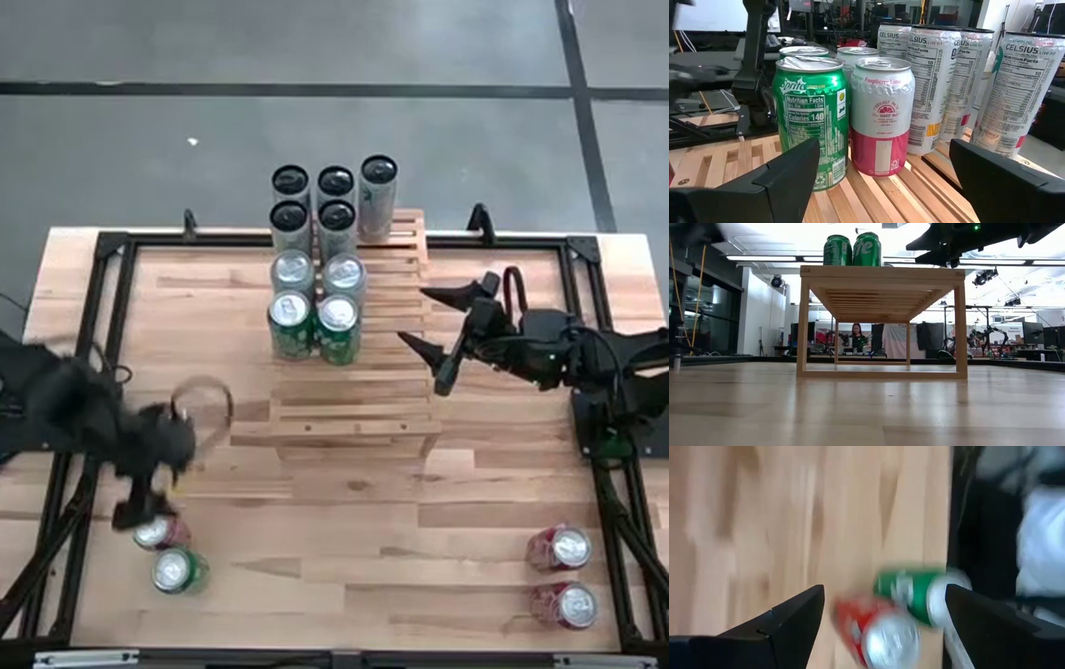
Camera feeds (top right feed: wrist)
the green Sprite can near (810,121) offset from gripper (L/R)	Left: 5.9 centimeters.
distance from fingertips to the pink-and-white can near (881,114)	7.7 centimeters.
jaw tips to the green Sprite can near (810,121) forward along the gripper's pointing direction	5.1 centimeters.
